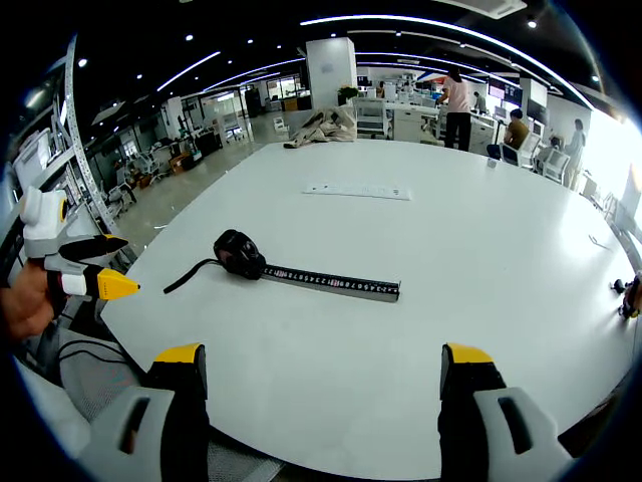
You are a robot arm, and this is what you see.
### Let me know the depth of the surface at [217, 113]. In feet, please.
14.3 ft

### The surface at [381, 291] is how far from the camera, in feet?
1.0 ft

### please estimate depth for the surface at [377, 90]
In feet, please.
14.7 ft

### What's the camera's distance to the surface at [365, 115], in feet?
8.5 ft

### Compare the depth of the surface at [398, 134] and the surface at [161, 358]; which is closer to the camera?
the surface at [161, 358]

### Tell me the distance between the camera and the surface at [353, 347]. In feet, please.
0.9 ft

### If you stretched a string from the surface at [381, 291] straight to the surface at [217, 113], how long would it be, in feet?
20.5 ft

